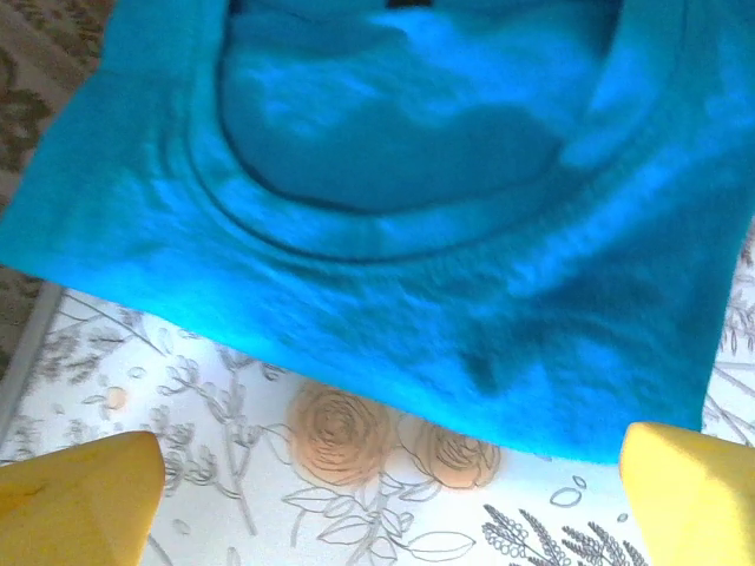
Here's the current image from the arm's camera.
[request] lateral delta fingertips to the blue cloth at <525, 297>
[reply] That's 0.036 metres to the right.
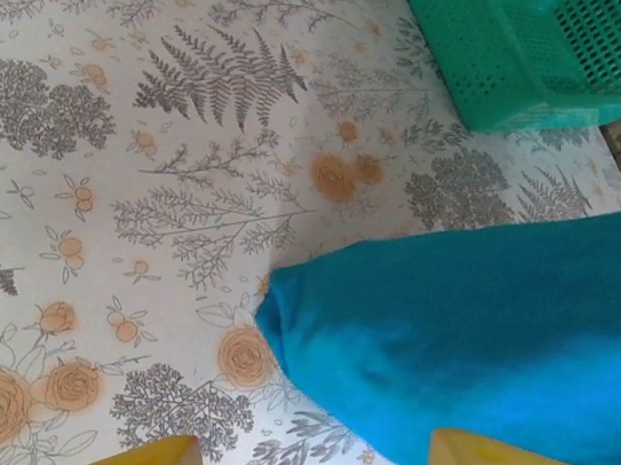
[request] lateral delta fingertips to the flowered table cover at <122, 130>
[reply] That's 0.129 metres to the left.
